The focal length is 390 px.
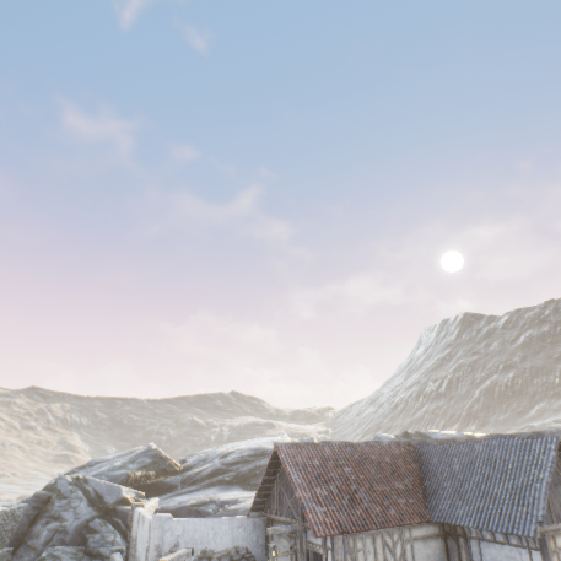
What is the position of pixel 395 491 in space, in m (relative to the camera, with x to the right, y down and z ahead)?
(4.90, 9.01, 16.16)

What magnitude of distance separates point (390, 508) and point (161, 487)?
70.7 ft

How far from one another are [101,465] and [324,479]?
24.1m

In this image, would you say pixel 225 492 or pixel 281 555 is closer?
pixel 281 555

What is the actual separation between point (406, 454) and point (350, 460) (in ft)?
11.6

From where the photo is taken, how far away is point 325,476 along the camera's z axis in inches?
620

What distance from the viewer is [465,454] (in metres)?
16.4

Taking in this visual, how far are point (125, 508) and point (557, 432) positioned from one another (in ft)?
77.7

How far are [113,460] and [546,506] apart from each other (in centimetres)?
3145

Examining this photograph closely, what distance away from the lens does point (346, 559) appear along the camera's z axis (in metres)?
13.2

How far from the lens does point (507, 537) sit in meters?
13.3

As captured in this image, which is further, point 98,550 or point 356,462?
point 98,550

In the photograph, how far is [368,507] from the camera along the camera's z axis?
48.8ft

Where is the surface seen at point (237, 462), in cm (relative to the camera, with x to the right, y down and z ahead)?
(-349, 1529, 3226)

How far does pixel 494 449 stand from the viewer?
15.5 m

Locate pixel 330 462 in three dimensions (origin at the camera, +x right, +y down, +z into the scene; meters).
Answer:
(2.20, 7.94, 16.63)

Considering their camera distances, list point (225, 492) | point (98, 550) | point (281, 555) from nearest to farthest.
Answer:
point (281, 555)
point (98, 550)
point (225, 492)

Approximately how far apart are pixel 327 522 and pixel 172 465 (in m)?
24.1

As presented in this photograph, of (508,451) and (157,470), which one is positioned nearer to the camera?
(508,451)

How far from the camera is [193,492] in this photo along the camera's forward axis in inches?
1152

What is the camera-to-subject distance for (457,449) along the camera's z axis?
17.1m

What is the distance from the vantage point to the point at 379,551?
13909 mm

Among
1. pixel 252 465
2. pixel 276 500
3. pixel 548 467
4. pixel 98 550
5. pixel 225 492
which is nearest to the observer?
pixel 548 467
